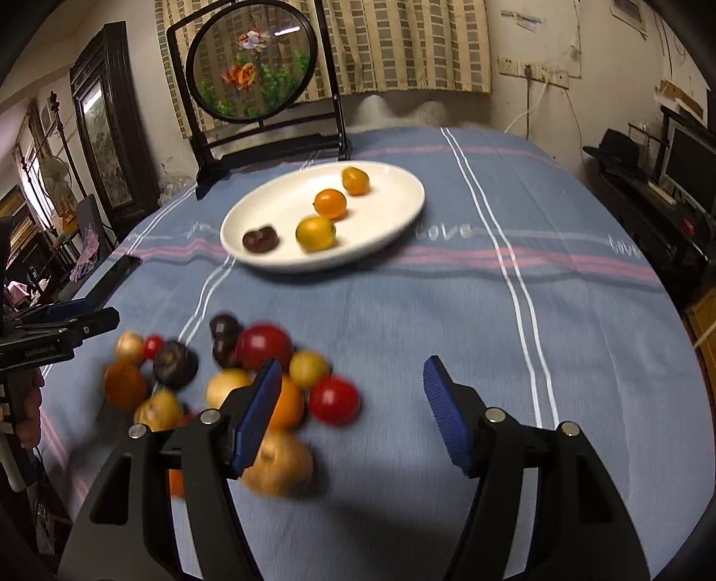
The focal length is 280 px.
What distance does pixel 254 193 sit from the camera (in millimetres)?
377

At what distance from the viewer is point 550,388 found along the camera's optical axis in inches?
5.79

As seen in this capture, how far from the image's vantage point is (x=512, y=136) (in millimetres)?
504

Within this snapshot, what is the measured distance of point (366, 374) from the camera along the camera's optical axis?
18.5cm

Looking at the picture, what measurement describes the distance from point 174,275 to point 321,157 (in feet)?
1.323

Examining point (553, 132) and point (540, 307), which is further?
point (553, 132)

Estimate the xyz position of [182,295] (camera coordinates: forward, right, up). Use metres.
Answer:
(0.284, -0.205, -0.004)

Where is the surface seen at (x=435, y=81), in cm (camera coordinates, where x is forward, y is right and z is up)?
(71.9, 28.4, 73.4)

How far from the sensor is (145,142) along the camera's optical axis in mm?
1140

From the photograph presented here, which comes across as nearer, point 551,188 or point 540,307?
point 540,307

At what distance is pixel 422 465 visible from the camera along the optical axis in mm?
133

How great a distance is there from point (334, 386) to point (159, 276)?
328 millimetres

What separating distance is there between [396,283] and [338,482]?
0.169 meters

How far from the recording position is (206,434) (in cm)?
6.3

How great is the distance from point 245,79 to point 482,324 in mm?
609

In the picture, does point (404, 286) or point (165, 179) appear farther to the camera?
point (165, 179)

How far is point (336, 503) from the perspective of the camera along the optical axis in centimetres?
12.4

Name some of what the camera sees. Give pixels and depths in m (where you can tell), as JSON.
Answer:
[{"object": "white oval plate", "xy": [394, 201], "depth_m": 0.333}, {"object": "dark stand", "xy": [251, 58]}, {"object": "red fruit", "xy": [334, 398], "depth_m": 0.151}]
